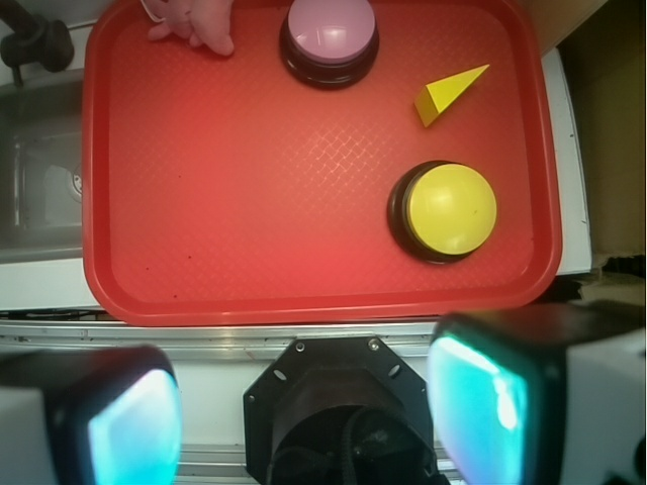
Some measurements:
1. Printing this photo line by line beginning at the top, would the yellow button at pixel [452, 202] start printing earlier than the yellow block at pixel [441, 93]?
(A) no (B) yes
A
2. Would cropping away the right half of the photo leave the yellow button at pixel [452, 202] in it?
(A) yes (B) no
B
